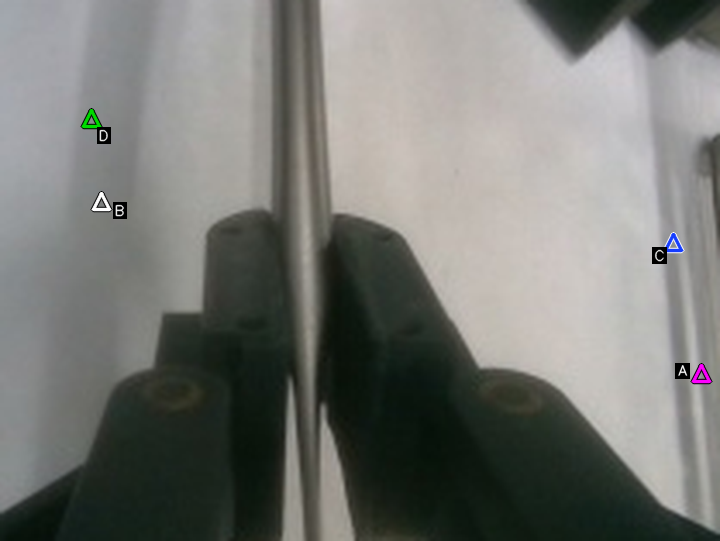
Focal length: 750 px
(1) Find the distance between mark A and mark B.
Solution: 182 millimetres
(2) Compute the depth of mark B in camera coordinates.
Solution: 124 millimetres
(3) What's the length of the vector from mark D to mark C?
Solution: 176 millimetres
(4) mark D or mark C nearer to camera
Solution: Mark D
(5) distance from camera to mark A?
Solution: 234 millimetres
